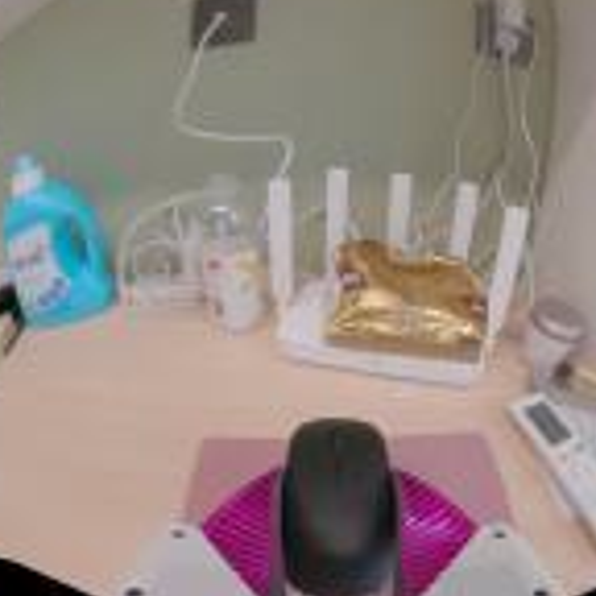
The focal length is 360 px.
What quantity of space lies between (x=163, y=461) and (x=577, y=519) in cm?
37.0

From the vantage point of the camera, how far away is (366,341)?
34.5 centimetres

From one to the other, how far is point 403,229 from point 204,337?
27.4 cm

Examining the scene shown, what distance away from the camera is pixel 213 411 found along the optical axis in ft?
1.098

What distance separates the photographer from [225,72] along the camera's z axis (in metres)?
0.408

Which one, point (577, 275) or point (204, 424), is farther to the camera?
point (577, 275)

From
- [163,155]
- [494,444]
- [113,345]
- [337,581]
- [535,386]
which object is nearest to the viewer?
[337,581]

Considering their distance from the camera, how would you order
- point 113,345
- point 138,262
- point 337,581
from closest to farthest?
point 337,581 < point 113,345 < point 138,262

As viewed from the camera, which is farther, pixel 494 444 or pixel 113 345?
pixel 113 345

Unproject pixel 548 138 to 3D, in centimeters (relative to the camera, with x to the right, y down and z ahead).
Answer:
(35.0, -24.6, 39.2)

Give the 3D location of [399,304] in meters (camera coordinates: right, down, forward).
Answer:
(0.096, 0.005, 0.338)

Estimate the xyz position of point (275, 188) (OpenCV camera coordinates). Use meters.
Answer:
(-0.025, -0.113, 0.359)

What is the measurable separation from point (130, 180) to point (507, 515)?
2.033 feet

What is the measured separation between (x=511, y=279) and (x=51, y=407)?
20.79 inches

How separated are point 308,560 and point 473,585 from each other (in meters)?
0.066

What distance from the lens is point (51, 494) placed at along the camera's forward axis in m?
0.240

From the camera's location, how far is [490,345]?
14.25 inches

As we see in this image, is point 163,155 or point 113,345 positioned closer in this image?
point 113,345

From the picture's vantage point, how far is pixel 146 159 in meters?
0.477

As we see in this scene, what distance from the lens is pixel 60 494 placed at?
0.242 metres

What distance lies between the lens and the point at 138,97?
0.427m

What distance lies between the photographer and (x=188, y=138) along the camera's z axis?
0.460 meters

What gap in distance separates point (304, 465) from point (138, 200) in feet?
1.652
